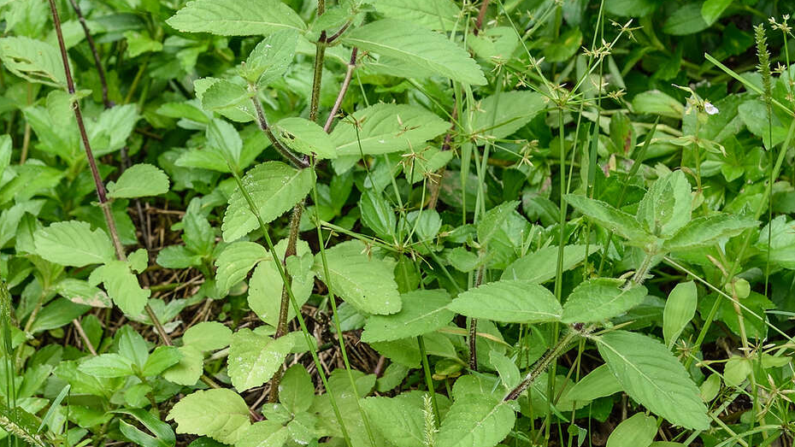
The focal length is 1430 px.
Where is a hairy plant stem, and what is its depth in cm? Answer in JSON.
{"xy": [320, 10], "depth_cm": 114.8}
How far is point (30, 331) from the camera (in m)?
1.418
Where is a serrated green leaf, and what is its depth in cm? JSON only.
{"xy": [415, 52], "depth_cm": 108.8}
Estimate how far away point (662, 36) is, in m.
1.520
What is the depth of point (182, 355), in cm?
127.4
